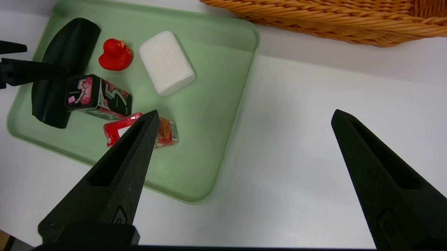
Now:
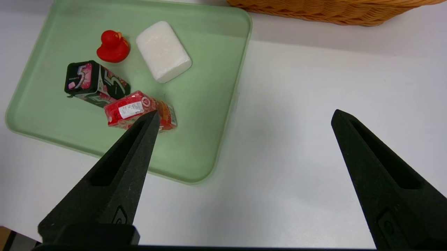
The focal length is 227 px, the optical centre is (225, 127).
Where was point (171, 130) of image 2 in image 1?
[172, 145]
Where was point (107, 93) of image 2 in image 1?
[107, 107]
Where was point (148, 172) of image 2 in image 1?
[147, 187]
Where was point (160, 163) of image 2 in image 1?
[160, 179]
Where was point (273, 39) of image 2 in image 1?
[282, 55]
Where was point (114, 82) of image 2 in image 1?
[115, 95]
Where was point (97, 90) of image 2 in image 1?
[97, 106]
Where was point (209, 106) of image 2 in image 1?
[212, 123]
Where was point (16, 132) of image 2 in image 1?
[17, 138]
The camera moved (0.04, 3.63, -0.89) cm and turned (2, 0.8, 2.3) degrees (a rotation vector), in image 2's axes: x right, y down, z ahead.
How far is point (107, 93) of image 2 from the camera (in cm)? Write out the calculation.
Same point in image 1: (107, 107)
Lens distortion: small
With the camera's turn undone = (107, 107) rotated by (-2, -0.8, -2.3) degrees = (103, 120)
Disparity in y = 120 - 93 = 27 px
Pixels from centre = 120 - 127 = -7 px
Depth = (focal length * move down - pixels from centre * move ahead) / disparity = (227 * 3.63 - (-7) * (-0.89)) / 27 = (824.01 - 6.23) / 27 = 817.78 / 27 = 30.3 cm
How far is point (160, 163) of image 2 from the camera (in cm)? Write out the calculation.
Same point in image 1: (160, 179)
Lens distortion: small
With the camera's turn undone = (160, 179) rotated by (-2, -0.8, -2.3) degrees = (158, 190)
Disparity in y = 190 - 163 = 27 px
Pixels from centre = 190 - 127 = 63 px
Depth = (focal length * move down - pixels from centre * move ahead) / disparity = (227 * 3.63 - 63 * (-0.89)) / 27 = (824.01 - (-56.07)) / 27 = 880.08 / 27 = 32.6 cm
